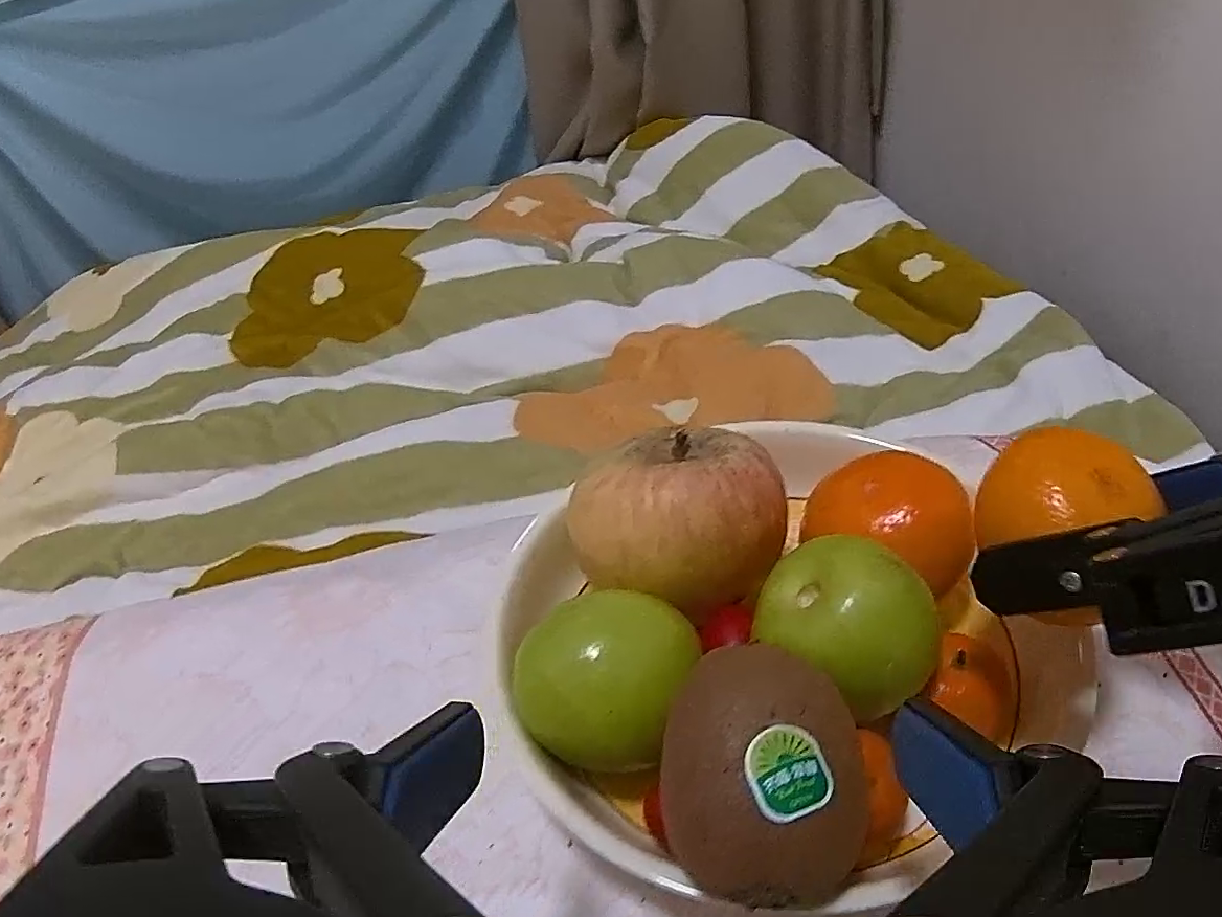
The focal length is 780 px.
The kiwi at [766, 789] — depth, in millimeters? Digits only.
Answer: 161
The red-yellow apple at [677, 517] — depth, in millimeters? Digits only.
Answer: 237
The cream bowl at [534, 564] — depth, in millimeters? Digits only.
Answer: 269
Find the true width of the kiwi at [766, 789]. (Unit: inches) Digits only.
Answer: 1.8
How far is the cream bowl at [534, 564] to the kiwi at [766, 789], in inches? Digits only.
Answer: 5.4
